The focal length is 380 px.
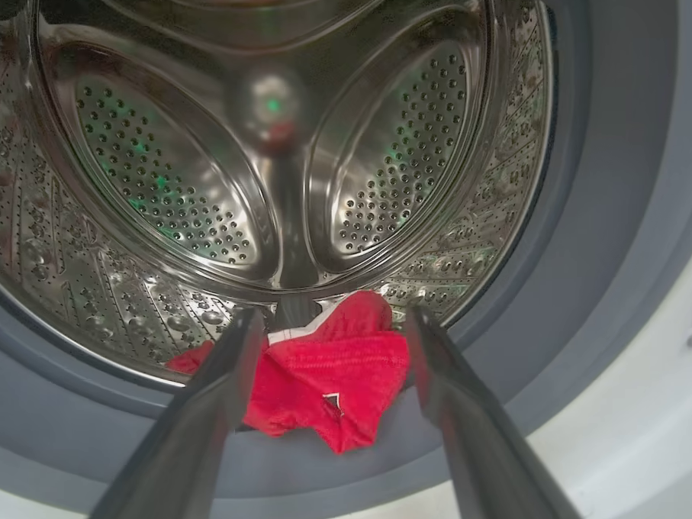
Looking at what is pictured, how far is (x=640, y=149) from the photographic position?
107 millimetres

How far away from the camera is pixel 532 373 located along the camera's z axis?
0.489 ft

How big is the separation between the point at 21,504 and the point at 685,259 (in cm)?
26.5

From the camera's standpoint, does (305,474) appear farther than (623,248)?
Yes

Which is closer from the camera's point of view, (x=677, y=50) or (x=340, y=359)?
(x=677, y=50)

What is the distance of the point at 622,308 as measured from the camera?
0.121 meters

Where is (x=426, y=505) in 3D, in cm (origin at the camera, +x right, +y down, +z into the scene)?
(3.8, 11.7, 17.7)

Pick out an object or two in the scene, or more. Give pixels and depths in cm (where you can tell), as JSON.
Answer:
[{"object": "steel drum", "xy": [173, 179]}, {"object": "red garment", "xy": [325, 379], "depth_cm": 20.3}]

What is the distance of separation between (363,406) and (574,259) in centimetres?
11.8

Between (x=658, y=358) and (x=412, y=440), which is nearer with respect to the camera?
(x=658, y=358)

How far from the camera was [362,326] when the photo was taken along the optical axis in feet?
0.755

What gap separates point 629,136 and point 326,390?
16.9cm

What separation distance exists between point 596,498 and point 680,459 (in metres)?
0.042

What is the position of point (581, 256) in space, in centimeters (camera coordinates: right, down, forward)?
(8.6, -0.1, 13.7)

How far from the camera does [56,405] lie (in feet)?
0.602

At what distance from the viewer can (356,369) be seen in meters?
0.204

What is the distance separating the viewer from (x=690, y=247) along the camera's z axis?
4.22 inches

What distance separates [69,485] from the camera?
0.530ft
